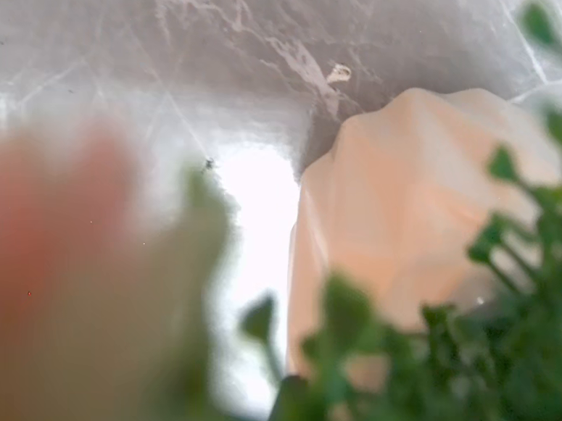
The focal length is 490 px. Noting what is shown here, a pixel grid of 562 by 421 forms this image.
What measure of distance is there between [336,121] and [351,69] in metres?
0.017

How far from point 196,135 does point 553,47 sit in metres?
0.123

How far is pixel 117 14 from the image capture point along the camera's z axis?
0.151 m

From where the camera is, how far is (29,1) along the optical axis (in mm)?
151

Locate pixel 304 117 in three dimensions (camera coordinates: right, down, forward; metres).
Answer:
(0.009, -0.030, 0.163)

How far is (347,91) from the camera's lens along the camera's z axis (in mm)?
158

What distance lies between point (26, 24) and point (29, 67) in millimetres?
13

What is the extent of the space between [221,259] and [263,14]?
84 millimetres

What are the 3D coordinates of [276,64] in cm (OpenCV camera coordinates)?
(-0.1, -4.5, 15.5)

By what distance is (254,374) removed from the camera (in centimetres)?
20.8

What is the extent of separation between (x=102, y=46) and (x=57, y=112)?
0.027 meters

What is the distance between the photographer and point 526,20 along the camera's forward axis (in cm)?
14.3

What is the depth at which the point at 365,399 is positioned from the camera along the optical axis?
0.300 feet

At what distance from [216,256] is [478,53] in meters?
0.114

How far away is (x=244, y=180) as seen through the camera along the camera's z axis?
0.568 feet

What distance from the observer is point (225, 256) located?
18.6 cm

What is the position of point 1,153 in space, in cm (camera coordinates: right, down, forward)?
(-9.2, -1.9, 17.3)

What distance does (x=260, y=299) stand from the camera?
7.59 inches
